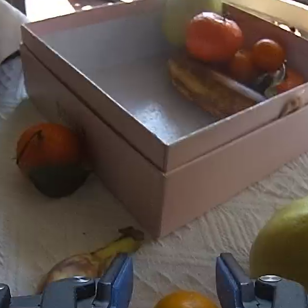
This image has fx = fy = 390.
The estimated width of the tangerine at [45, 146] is 0.051 m.
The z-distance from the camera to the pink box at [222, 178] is 0.231 m.
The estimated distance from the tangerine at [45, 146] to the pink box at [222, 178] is 0.110 m.
